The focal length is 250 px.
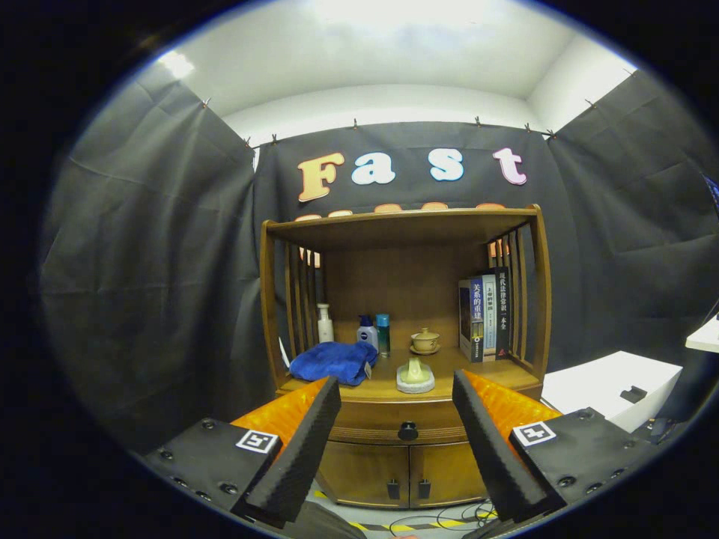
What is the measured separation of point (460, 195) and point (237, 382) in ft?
5.233

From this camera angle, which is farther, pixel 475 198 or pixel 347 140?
pixel 347 140

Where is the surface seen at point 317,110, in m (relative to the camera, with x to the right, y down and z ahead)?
(-0.392, -1.445, 1.534)

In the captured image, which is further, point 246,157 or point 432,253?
point 246,157

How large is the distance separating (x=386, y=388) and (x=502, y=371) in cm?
26.7

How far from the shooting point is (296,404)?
0.103 meters

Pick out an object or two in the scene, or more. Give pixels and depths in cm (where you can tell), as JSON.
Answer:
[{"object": "dark round knob", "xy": [407, 431], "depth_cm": 36.8}, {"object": "wooden cabinet", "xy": [403, 315], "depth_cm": 76.6}, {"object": "blue cloth", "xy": [333, 361], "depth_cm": 51.3}, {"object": "saucer", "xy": [424, 353], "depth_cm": 65.6}, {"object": "countertop", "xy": [369, 392], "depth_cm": 43.8}, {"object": "white box", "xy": [616, 385]}]

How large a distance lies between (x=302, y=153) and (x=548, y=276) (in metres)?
1.539

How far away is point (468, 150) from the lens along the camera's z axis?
1.230 meters

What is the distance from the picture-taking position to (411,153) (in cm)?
127.7

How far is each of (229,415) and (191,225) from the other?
0.990 metres

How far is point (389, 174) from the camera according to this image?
4.180ft

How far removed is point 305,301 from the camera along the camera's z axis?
0.665 meters

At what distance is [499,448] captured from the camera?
0.051 metres

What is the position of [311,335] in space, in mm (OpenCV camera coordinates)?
(-138, 211, 662)

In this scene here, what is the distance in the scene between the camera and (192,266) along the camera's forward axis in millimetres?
873

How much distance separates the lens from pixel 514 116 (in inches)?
50.39

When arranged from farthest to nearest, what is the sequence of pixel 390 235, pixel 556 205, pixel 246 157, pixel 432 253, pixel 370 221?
pixel 246 157, pixel 556 205, pixel 432 253, pixel 390 235, pixel 370 221
